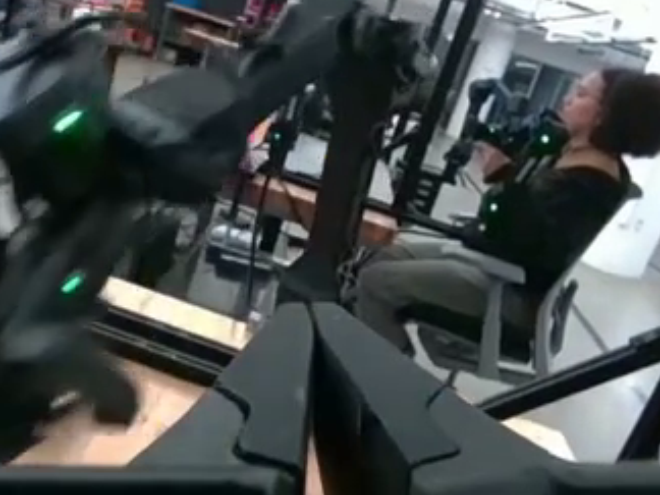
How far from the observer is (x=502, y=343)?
1.839 meters

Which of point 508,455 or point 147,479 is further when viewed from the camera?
point 508,455

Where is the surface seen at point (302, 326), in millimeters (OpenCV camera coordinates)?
(-4, 11, 94)

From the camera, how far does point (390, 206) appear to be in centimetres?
174.3

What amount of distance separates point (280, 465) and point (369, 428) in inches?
0.66

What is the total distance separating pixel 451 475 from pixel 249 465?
0.68 inches

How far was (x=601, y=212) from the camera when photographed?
1.797 m

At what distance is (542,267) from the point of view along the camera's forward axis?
1.865m

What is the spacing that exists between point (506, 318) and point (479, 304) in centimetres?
7.9

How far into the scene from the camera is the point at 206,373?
71.2 cm

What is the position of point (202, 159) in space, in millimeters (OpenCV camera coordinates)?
(-66, -45, 331)

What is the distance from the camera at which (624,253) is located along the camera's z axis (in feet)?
16.394

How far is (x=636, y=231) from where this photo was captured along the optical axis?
4945 millimetres

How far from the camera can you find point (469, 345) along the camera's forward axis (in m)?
1.843

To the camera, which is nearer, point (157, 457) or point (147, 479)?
point (147, 479)

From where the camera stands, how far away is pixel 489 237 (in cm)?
192.8

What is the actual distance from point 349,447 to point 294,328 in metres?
0.019

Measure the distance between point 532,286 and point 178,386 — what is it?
139.2 centimetres

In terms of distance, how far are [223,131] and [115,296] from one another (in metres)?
0.533

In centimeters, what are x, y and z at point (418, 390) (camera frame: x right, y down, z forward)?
(1.0, 1.6, 7.5)
